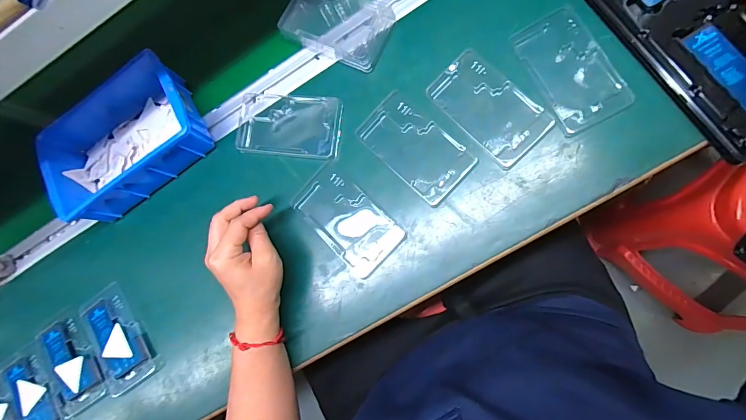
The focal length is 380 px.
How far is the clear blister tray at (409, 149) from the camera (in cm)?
42.5
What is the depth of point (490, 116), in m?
0.407
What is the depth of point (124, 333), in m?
0.480
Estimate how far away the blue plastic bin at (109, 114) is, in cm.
47.7
